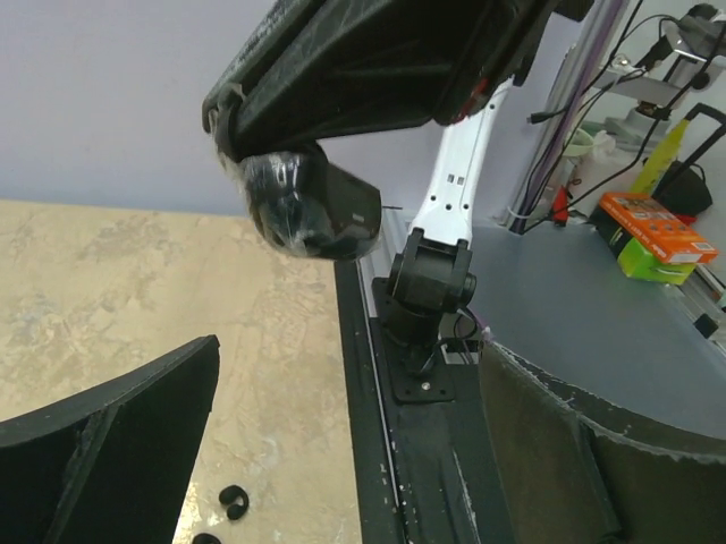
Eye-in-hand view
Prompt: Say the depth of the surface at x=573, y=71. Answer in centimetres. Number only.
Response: 62.7

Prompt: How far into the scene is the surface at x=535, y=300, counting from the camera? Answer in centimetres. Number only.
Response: 65.6

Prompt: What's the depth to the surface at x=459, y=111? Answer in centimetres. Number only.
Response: 16.3

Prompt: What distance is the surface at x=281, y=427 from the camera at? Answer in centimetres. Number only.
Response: 43.7

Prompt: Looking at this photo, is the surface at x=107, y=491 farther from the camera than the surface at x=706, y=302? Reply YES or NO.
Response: NO

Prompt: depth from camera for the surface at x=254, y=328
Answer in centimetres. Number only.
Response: 52.7

